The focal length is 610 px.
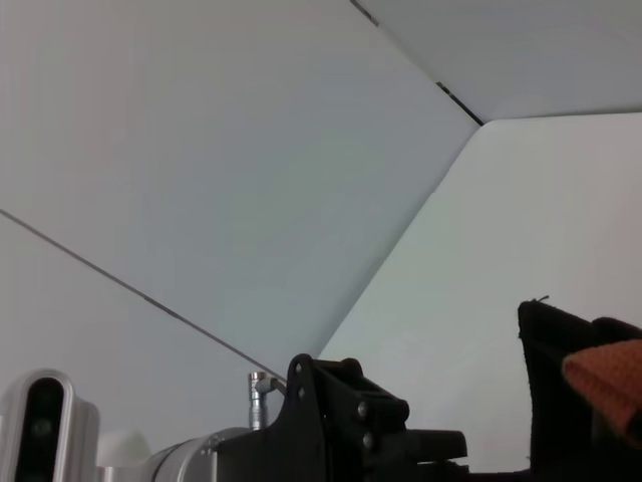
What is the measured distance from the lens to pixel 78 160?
0.606 m

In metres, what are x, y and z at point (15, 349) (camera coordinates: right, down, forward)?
(-0.314, 0.108, 0.616)

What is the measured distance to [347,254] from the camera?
2.400 ft

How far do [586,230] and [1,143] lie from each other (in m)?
0.533

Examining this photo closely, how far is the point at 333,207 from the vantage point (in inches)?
28.09

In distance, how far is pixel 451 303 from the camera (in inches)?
23.27

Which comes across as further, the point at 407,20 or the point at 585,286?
the point at 407,20

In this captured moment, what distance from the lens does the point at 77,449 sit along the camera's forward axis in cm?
26.7

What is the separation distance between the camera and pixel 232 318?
692mm

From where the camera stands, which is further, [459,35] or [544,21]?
[459,35]

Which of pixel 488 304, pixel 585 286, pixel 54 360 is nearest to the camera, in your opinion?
pixel 585 286

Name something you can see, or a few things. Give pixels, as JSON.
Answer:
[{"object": "bag", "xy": [558, 392]}]

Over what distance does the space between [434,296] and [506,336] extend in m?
0.122

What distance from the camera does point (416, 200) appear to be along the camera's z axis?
29.59 inches

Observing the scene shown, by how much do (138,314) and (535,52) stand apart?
1.551ft

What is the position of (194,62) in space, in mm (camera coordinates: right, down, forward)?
(-138, -185, 630)

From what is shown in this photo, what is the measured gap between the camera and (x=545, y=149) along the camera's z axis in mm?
621

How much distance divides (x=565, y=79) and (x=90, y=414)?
490 millimetres
